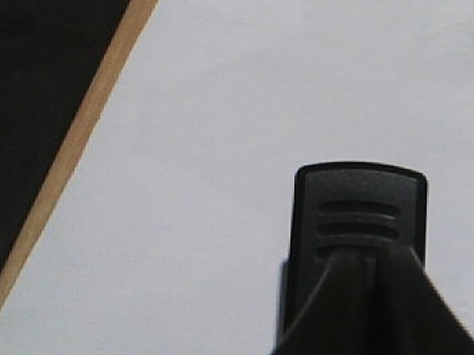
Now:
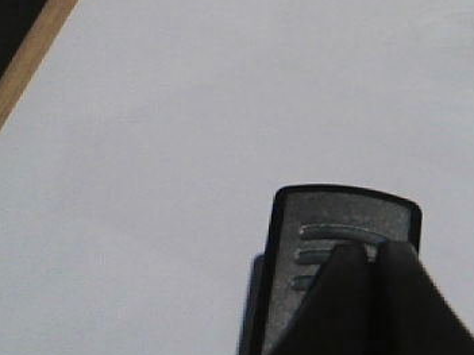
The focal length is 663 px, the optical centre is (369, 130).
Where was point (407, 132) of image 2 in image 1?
[416, 128]
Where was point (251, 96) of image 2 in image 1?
[284, 106]
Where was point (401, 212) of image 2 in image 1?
[409, 183]
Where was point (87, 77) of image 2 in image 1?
[149, 100]
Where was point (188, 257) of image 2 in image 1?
[241, 240]
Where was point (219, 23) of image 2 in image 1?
[254, 47]
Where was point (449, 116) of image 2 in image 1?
[451, 112]
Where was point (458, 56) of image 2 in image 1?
[457, 60]
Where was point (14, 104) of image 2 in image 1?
[92, 126]
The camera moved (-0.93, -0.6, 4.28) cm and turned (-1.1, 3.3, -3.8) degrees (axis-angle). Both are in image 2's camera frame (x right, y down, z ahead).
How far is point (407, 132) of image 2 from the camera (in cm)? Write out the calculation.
Same point in image 1: (416, 128)
Lens distortion: small
Without the rotation = (416, 128) rotated by (1.1, -3.3, 3.8) degrees = (378, 117)
Shift in x = 378 - 407 = -29 px
Pixels from centre = 378 - 369 = 9 px
Depth = (focal length * move right - pixels from centre * move ahead) / shift = (663 * (-0.93) - 9 * 4.28) / (-29) = (-616.59 - 38.52) / (-29) = -655.11 / (-29) = 22.6 cm
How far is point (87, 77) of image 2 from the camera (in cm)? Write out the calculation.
Same point in image 1: (149, 100)
Lens distortion: small
Without the rotation = (149, 100) rotated by (1.1, -3.3, 3.8) degrees = (108, 70)
Shift in x = 108 - 87 = 21 px
Pixels from centre = 108 - 369 = -261 px
Depth = (focal length * move right - pixels from centre * move ahead) / shift = (663 * (-0.93) - (-261) * 4.28) / 21 = (-616.59 - (-1117.08)) / 21 = 500.49 / 21 = 23.8 cm
